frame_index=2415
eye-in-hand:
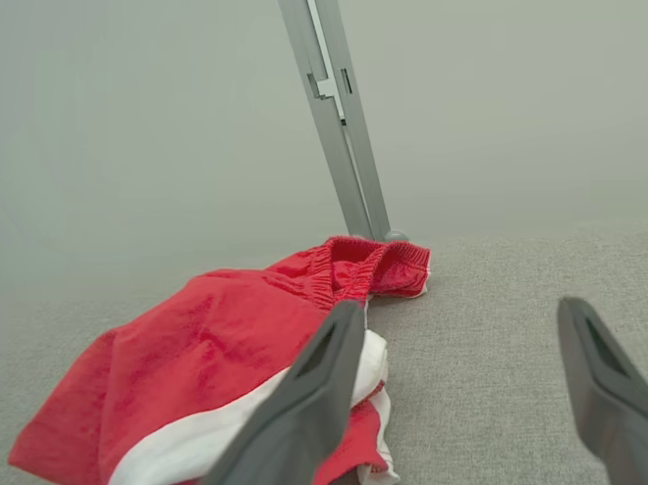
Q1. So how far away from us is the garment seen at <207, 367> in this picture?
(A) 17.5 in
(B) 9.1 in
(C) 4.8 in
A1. B

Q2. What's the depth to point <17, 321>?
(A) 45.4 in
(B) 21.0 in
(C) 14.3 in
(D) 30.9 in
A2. B

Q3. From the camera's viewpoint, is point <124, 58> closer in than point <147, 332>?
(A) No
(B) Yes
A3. A

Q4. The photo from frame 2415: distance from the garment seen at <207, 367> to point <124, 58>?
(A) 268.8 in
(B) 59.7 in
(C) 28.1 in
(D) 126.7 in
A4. C

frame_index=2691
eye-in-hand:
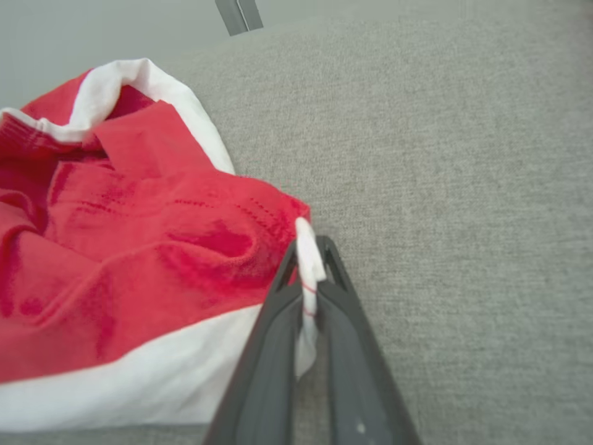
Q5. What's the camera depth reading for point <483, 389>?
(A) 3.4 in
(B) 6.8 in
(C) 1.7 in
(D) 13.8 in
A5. A

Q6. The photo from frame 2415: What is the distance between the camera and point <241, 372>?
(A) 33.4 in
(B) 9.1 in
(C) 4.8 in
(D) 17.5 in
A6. B

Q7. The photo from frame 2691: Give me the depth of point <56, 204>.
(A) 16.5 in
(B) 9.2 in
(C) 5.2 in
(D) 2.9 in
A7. C

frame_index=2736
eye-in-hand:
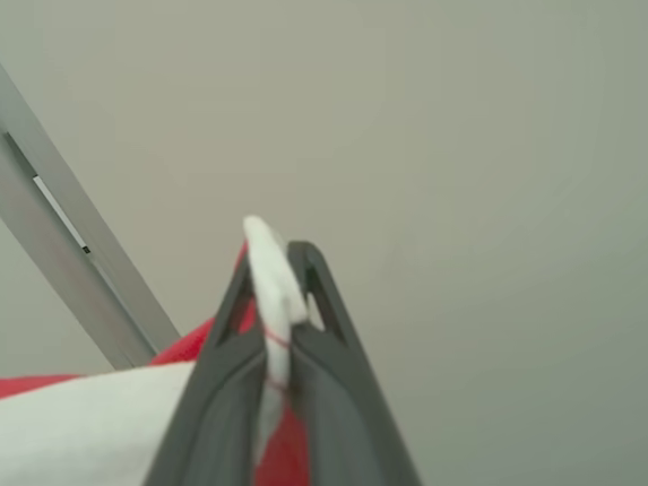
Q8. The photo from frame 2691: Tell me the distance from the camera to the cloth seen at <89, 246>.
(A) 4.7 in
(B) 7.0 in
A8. A

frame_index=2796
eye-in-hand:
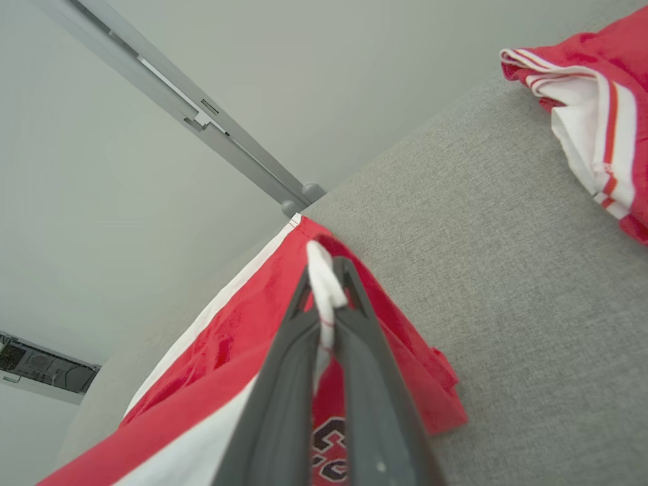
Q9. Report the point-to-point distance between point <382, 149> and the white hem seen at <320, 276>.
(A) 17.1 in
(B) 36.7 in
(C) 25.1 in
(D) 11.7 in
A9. C

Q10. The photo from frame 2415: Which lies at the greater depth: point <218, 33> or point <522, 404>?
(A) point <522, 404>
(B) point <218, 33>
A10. B

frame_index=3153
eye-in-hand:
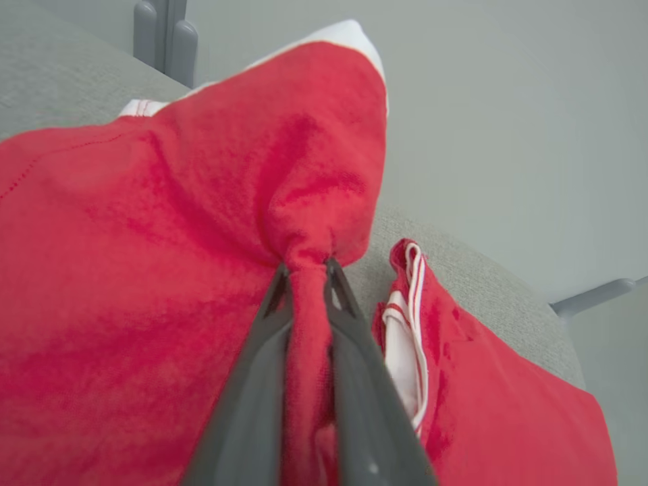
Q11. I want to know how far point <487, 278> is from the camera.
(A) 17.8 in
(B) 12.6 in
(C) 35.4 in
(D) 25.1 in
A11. B

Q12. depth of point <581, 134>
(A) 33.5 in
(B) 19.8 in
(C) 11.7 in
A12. B

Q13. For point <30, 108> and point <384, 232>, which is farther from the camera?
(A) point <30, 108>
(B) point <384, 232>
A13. B

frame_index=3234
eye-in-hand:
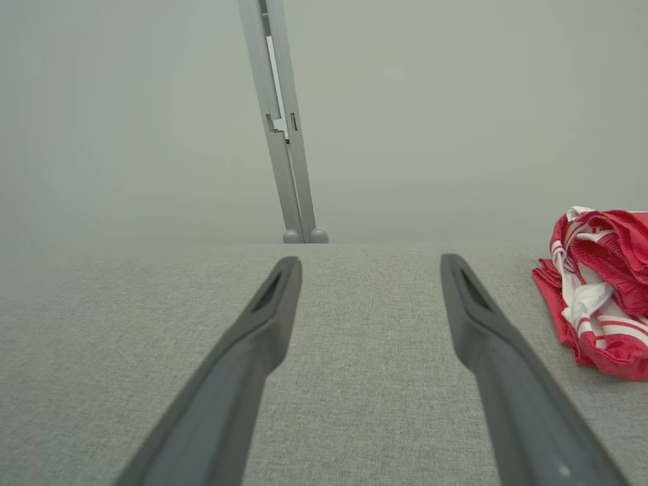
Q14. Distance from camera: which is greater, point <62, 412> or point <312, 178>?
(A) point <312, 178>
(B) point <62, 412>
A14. A

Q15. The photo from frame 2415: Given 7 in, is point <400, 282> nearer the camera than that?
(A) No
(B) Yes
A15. A

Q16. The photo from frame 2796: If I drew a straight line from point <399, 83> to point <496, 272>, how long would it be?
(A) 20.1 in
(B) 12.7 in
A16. A

